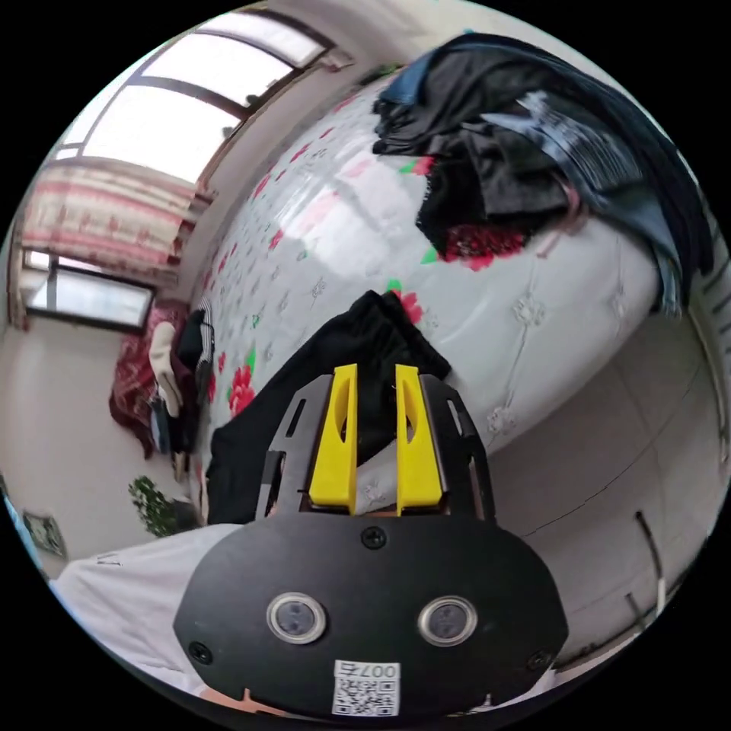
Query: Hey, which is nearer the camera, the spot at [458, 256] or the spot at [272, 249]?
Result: The spot at [458, 256], it seems.
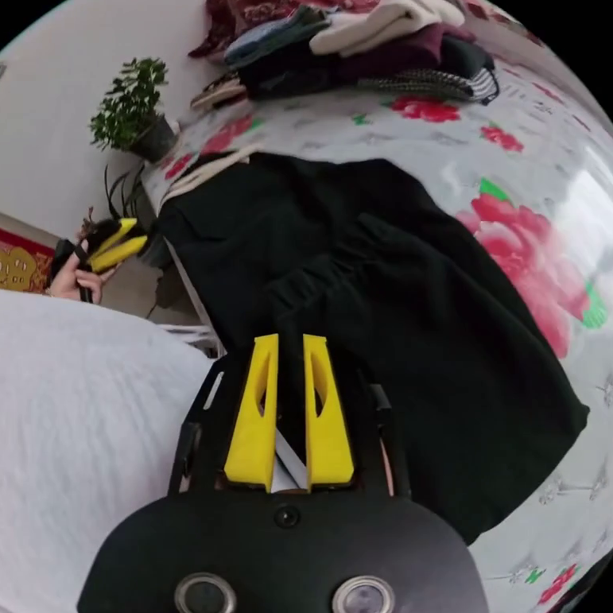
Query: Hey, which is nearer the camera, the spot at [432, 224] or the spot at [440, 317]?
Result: The spot at [440, 317], it seems.
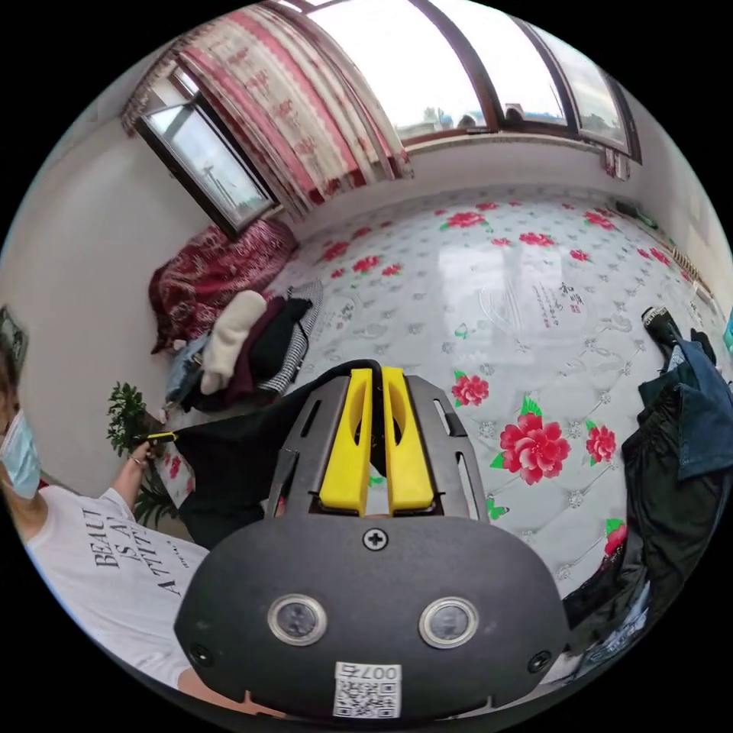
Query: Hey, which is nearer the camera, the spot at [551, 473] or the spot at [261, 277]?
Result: The spot at [551, 473], it seems.
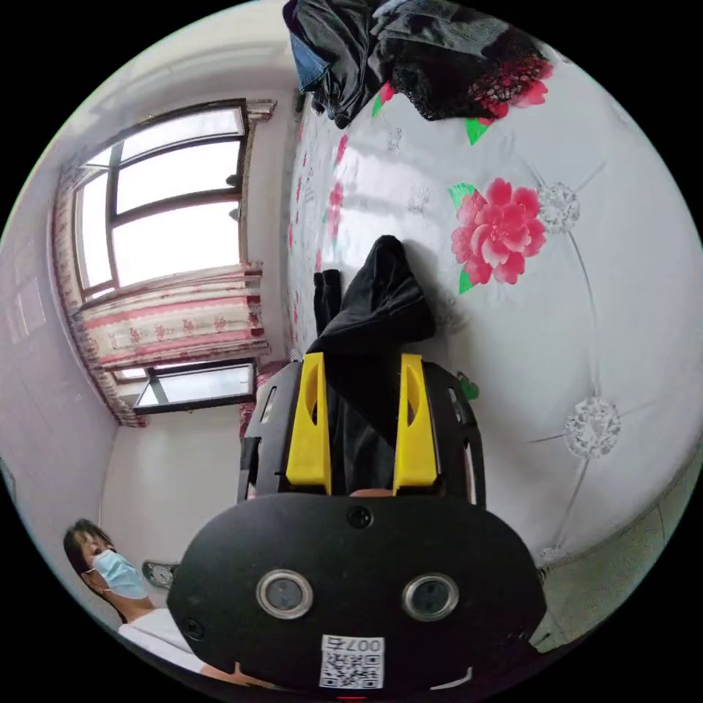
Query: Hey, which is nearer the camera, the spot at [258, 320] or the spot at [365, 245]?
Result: The spot at [365, 245], it seems.
